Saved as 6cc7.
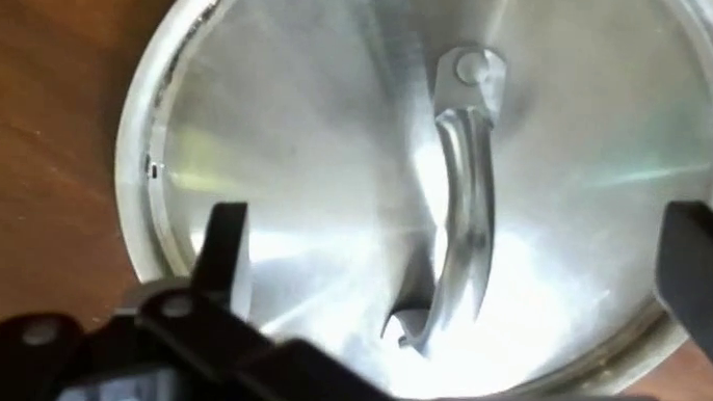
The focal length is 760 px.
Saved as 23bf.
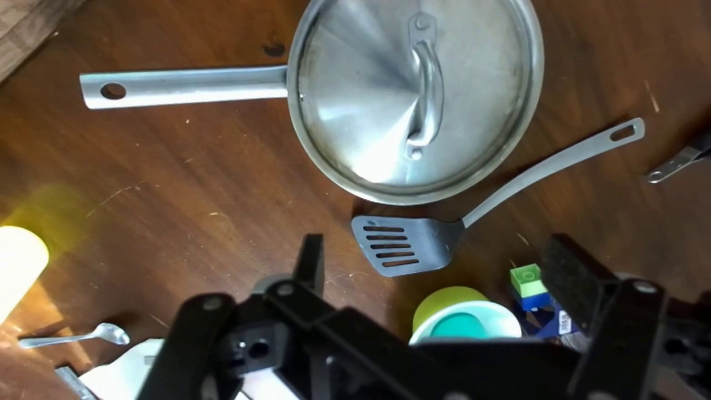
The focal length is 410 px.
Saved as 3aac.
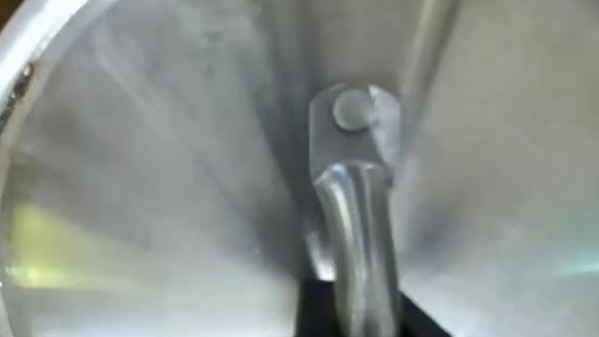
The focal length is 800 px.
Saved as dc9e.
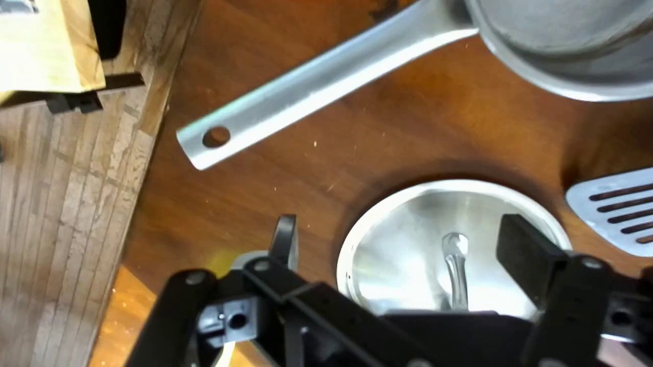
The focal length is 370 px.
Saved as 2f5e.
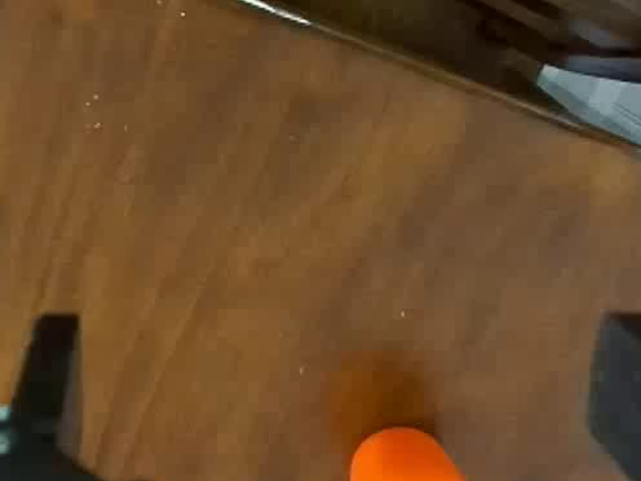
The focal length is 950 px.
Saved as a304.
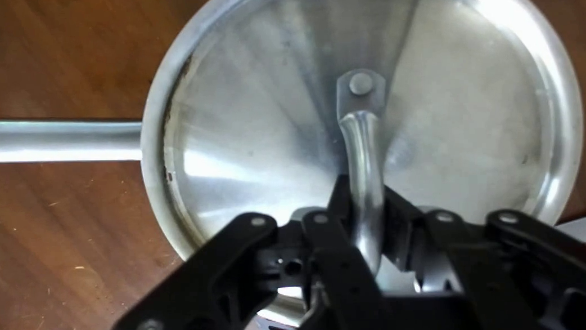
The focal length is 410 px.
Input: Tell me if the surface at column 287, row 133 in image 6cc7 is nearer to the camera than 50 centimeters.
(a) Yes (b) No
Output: (a) Yes
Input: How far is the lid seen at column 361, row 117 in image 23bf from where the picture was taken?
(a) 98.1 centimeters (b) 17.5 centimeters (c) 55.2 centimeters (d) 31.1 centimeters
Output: (d) 31.1 centimeters
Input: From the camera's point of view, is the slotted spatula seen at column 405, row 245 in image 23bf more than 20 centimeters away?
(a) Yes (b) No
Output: (a) Yes
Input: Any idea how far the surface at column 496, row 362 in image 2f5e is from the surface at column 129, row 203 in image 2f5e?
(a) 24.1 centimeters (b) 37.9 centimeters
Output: (a) 24.1 centimeters
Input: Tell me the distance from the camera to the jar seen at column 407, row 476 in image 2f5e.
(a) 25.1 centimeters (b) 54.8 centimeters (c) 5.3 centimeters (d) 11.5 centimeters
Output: (b) 54.8 centimeters
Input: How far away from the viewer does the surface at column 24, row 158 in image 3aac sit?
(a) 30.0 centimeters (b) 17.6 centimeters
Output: (b) 17.6 centimeters
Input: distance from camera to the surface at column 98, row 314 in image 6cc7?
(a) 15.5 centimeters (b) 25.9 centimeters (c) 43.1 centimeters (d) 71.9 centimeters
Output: (b) 25.9 centimeters
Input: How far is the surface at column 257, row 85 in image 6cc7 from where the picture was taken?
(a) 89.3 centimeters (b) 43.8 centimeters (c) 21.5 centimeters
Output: (c) 21.5 centimeters
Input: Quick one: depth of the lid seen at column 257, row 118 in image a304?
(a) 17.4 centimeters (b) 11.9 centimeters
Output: (a) 17.4 centimeters
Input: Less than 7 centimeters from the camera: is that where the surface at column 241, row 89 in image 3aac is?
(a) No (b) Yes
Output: (a) No
